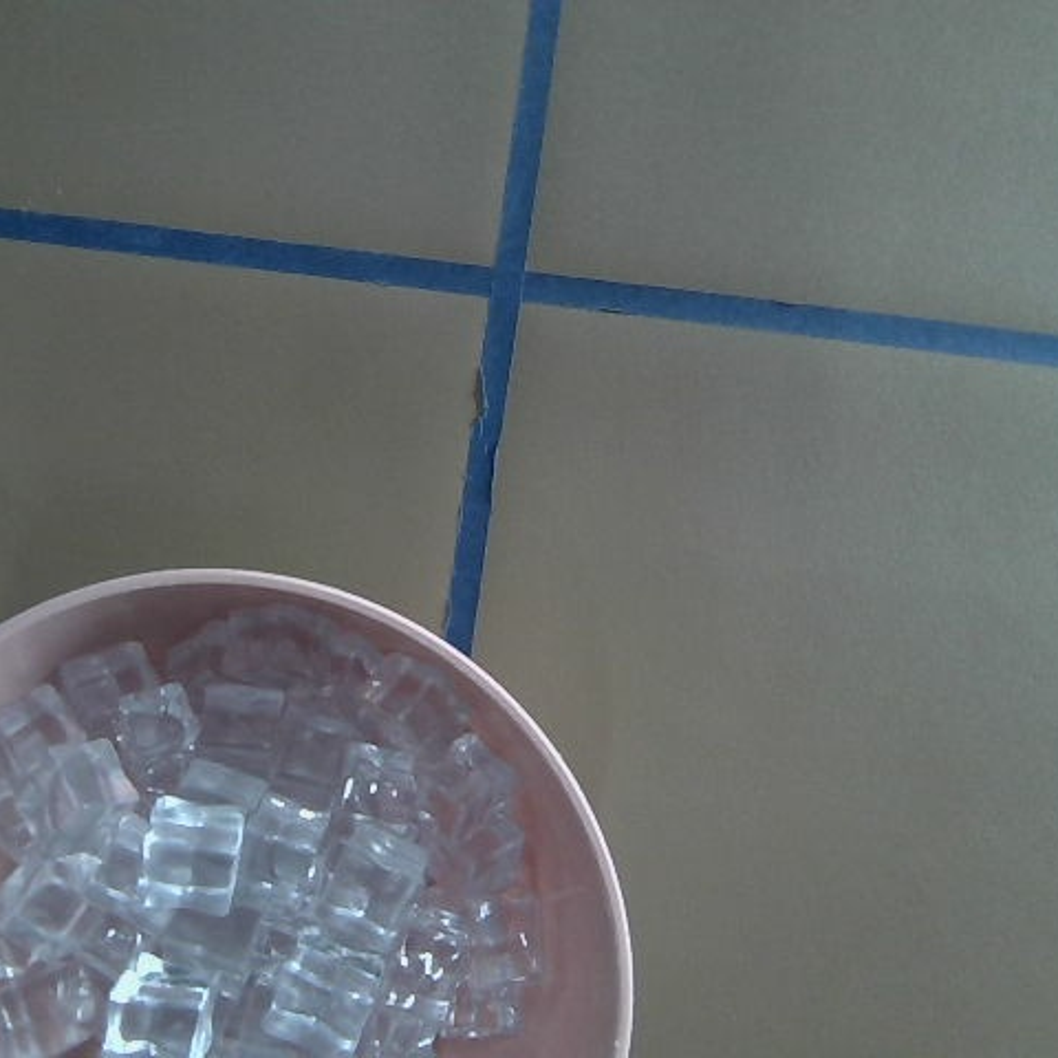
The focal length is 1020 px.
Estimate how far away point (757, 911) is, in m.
0.338
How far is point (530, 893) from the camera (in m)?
0.294
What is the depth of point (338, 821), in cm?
28.8
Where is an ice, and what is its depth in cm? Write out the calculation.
Position in the image: (195, 838)
Edges: (183, 907), (197, 804)
Span in pixels = √((197 - 183)² + (907 - 804)²) = 104 px
Physical span ≈ 2.8 cm
Depth = focal length · physical span / span in pixels = 1020 · 2.8 / 104 = 27.5 cm
